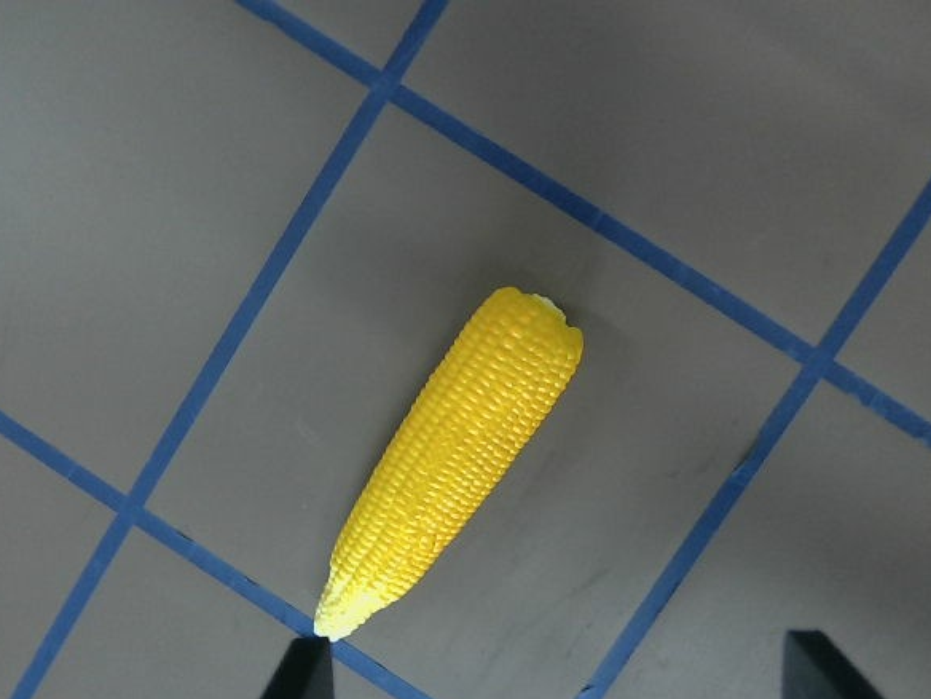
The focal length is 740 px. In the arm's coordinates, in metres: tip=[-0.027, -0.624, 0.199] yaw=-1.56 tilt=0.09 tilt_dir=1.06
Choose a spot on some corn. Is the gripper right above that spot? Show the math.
Corn: at (509, 366)
Going straight down, the gripper lands at: (552, 482)
Gap right in the picture ≈ -0.017 m
Gap up in the picture ≈ 0.057 m
Picture right, in the arm's axes = (cos(yaw), sin(yaw)) = (cos(-1.56), sin(-1.56)) = (0.011, -1.000)
Picture up, in the arm's axes = (-sin(yaw), cos(yaw)) = (1.000, 0.011)
Move = gap right × picture right + gap up × picture up = -0.017 × (0.011, -1.000) + 0.057 × (1.000, 0.011) = (0.057, 0.018) m
Goal = tip + move = (-0.027, -0.624) + (0.057, 0.018) = (0.030, -0.606) m
Distance to move = √(0.057² + 0.018²) = 0.060 m
Lined up (within 0.02 m)? 0.060 ≥ 0.02, so no
